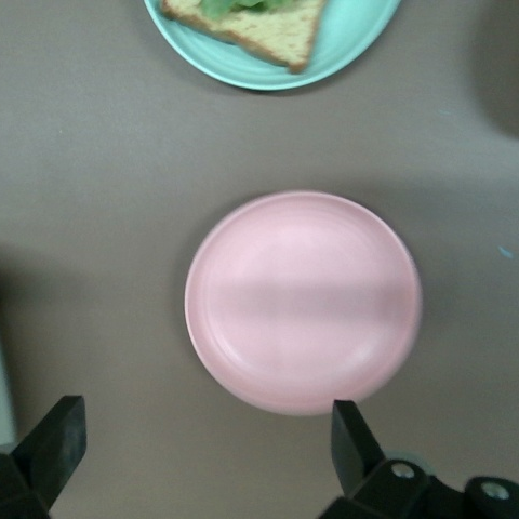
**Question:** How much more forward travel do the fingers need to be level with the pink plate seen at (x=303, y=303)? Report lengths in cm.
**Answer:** Around 21.6 centimeters.

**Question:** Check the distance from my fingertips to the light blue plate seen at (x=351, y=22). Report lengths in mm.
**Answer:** Around 304 millimeters.

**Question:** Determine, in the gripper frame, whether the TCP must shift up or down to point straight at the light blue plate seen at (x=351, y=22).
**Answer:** Up.

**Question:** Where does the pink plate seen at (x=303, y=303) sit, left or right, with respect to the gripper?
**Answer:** Right.

